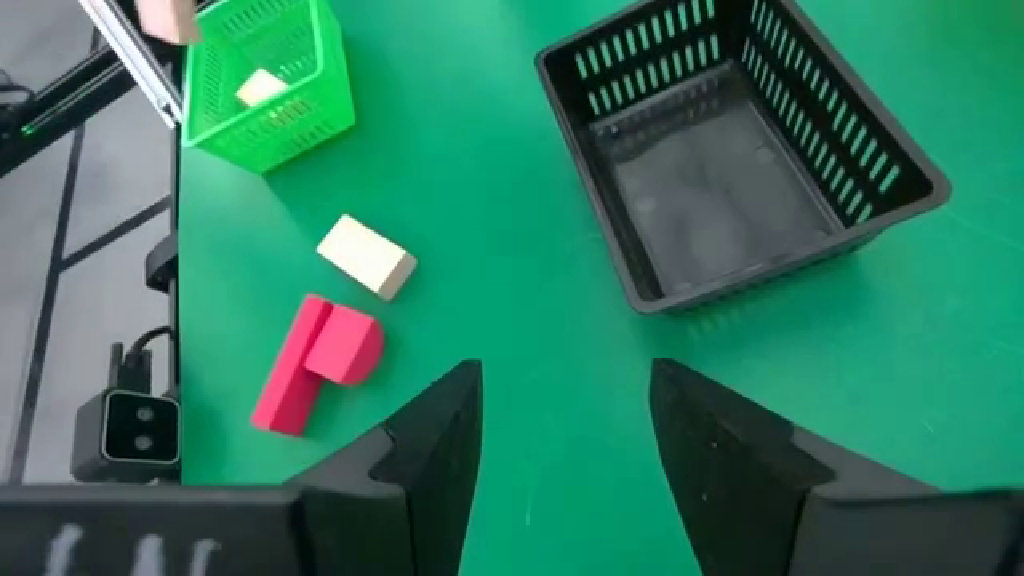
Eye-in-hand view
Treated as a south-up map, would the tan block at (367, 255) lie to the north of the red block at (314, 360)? No.
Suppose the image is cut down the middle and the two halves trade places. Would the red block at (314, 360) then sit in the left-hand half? No.
